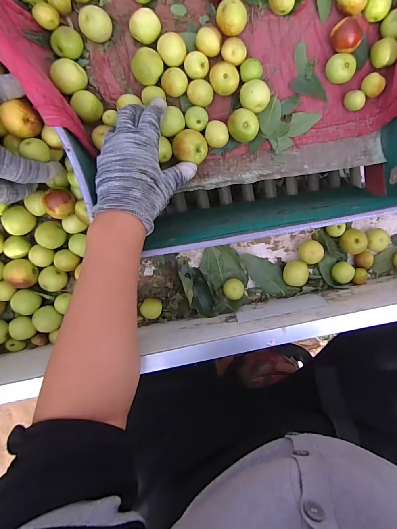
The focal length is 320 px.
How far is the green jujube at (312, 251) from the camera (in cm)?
45.1
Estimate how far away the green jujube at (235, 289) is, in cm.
44.7
